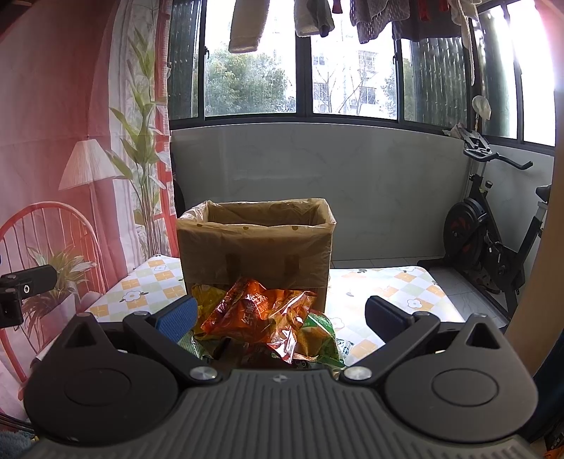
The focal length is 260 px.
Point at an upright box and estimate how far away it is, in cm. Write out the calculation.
Location: (255, 247)
Edge pixels: (177, 235), (330, 256)
Apparent span = √((330 - 177)² + (256 - 235)²) = 154 px
Real span ≈ 29.5 cm
Distance from the camera = focal length × real span / apparent span = 260 × 29.5 / 154 = 49.8 cm
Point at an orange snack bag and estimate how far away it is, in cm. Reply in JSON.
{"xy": [261, 314], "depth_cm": 34.5}
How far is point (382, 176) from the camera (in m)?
1.72
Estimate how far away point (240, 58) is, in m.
1.57
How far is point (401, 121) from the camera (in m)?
1.70
